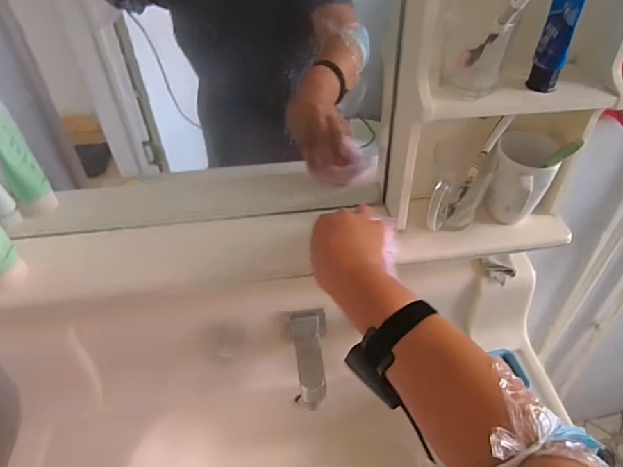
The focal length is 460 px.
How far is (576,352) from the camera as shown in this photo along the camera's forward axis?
3.393 feet

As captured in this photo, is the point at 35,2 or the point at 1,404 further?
the point at 35,2

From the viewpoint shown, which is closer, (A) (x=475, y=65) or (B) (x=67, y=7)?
(A) (x=475, y=65)

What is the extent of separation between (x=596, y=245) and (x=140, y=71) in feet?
5.491

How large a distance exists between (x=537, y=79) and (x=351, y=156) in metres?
0.280

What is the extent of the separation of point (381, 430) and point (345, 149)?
0.477 meters

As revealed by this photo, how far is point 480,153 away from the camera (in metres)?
0.563

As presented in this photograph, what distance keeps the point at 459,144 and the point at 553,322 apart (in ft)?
1.954

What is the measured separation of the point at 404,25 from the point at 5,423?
89.3 cm

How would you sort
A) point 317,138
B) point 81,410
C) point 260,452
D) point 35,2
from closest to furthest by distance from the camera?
point 317,138, point 81,410, point 260,452, point 35,2

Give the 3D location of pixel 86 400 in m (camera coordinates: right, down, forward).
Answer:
(-0.318, 0.243, 0.715)

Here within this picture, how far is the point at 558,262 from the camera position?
0.841 metres

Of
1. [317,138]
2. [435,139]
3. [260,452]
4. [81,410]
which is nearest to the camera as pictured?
[435,139]

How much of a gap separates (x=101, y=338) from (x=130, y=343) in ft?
0.135

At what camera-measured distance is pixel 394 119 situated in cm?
55.4

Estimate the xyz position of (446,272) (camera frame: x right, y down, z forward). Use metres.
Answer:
(0.221, 0.062, 0.712)

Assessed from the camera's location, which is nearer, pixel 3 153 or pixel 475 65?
pixel 475 65

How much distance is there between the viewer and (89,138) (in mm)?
2176

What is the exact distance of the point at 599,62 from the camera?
48.4 cm

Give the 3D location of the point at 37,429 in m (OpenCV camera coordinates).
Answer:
(-0.372, 0.273, 0.693)

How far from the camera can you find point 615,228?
74.4 centimetres

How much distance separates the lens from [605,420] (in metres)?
1.413

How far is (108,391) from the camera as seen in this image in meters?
0.724
